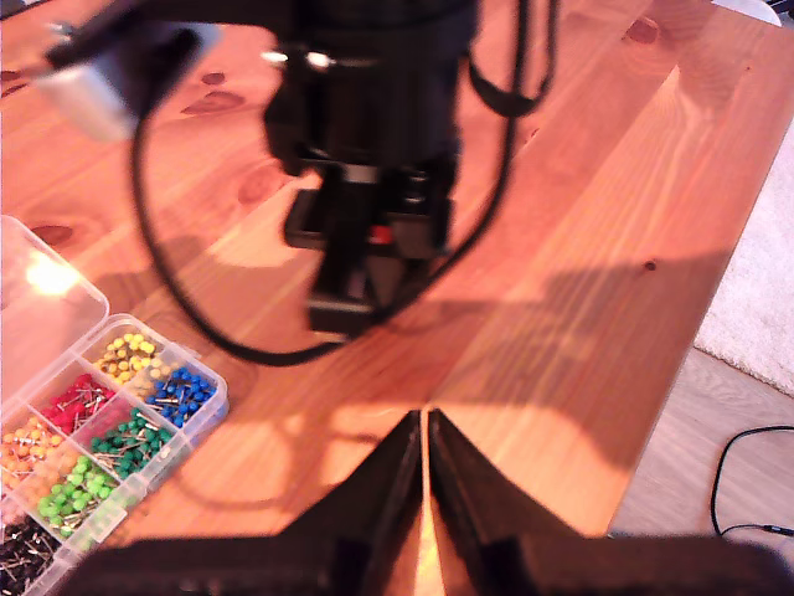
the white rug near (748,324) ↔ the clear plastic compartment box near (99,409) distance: 127 cm
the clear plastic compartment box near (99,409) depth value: 22 cm
